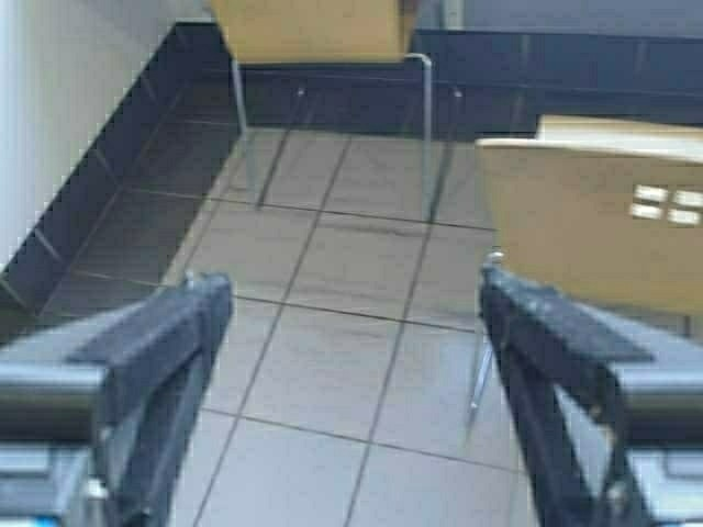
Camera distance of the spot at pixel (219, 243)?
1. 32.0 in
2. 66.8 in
2
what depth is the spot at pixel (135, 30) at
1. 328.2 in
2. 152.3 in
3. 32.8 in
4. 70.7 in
4
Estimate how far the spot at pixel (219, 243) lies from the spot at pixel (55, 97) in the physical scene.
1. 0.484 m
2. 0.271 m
1
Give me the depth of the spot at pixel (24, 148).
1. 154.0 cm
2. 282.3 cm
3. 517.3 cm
1
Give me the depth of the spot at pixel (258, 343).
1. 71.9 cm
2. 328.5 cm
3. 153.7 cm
3
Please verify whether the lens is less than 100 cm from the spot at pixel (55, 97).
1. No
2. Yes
1
